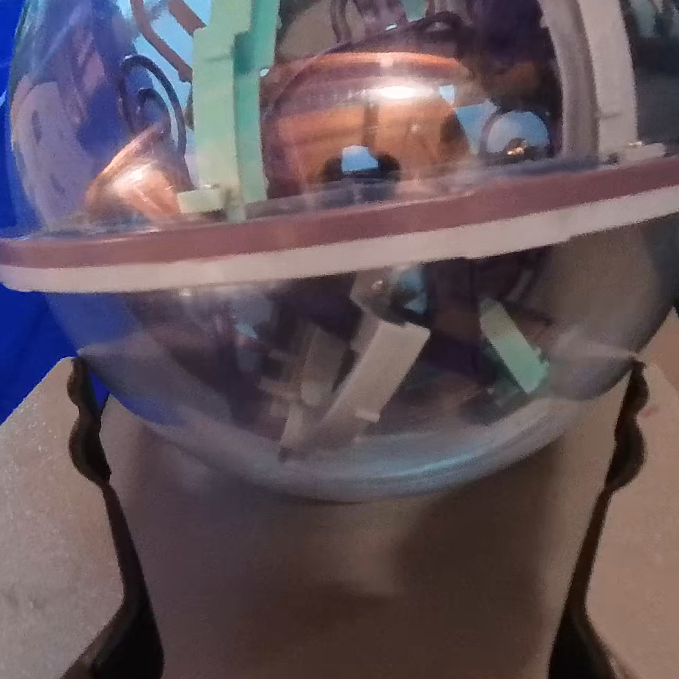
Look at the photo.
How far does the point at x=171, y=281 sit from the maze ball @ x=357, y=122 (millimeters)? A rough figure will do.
37 millimeters
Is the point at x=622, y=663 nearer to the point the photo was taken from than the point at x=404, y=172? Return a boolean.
True
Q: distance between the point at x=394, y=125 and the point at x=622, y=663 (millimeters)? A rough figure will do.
78 millimeters
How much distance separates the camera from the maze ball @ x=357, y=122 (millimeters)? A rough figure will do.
92 millimeters
